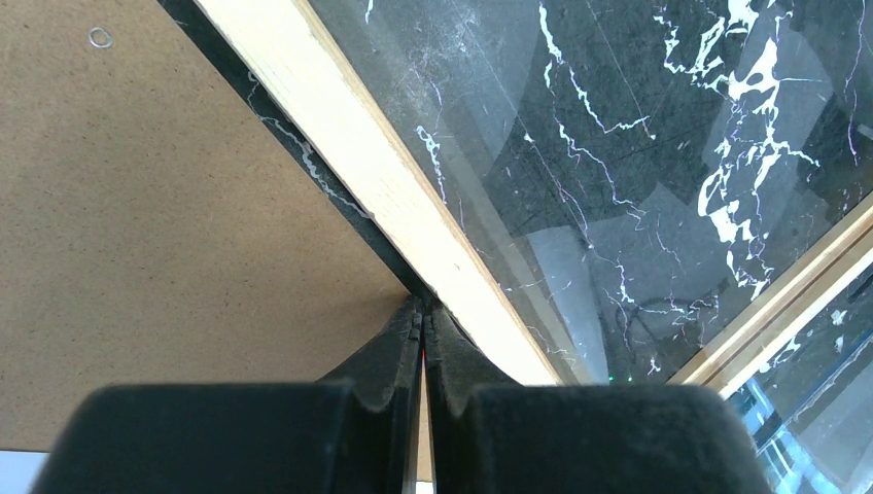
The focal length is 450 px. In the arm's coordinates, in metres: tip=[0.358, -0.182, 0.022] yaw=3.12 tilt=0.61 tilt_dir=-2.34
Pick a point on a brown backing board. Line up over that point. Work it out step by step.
Brown backing board: pixel (191, 273)
Going straight down, the gripper lands at: (420, 303)
Gap right in the picture ≈ -0.065 m
Gap up in the picture ≈ 0.027 m
Picture right, in the arm's axes = (cos(yaw), sin(yaw)) = (cos(3.12), sin(3.12)) = (-1.000, 0.022)
Picture up, in the arm's axes = (-sin(yaw), cos(yaw)) = (-0.022, -1.000)
Move = gap right × picture right + gap up × picture up = -0.065 × (-1.000, 0.022) + 0.027 × (-0.022, -1.000) = (0.064, -0.028) m
Goal = tip + move = (0.358, -0.182) + (0.064, -0.028) = (0.422, -0.210) m
Length of the move = √(0.064² + (-0.028)²) = 0.070 m
Lined up before moving (within 0.02 m)? 0.070 ≥ 0.02, so no
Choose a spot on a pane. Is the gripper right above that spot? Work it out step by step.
Pane: pixel (634, 134)
Going straight down, the gripper lands at: (420, 303)
Gap right in the picture ≈ 0.089 m
Gap up in the picture ≈ 0.049 m
Picture right, in the arm's axes = (cos(yaw), sin(yaw)) = (cos(3.12), sin(3.12)) = (-1.000, 0.022)
Picture up, in the arm's axes = (-sin(yaw), cos(yaw)) = (-0.022, -1.000)
Move = gap right × picture right + gap up × picture up = 0.089 × (-1.000, 0.022) + 0.049 × (-0.022, -1.000) = (-0.090, -0.047) m
Goal = tip + move = (0.358, -0.182) + (-0.090, -0.047) = (0.268, -0.229) m
Length of the move = √((-0.090)² + (-0.047)²) = 0.102 m
Lined up (within 0.02 m)? 0.102 ≥ 0.02, so no
